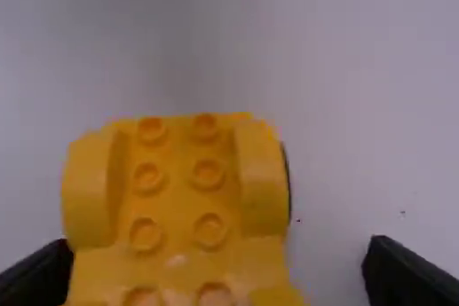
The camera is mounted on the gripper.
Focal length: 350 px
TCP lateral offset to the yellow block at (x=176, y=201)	left by 11 mm
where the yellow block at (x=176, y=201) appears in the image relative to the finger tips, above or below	above
